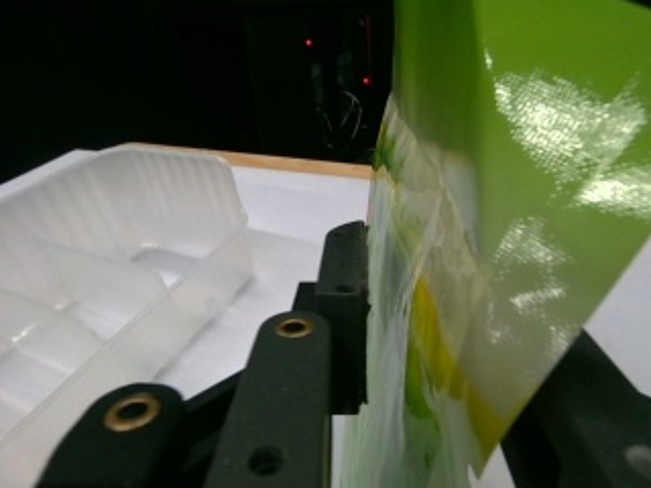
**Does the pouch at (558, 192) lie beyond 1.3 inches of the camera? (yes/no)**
Yes

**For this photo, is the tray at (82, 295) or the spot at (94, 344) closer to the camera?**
The spot at (94, 344)

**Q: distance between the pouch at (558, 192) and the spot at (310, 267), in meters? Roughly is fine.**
About 0.31 meters

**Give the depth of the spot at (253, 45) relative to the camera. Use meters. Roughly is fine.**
About 1.35 meters

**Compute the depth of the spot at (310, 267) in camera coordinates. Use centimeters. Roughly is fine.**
About 36 centimeters

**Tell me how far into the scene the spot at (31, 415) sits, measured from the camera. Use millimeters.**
About 210 millimeters

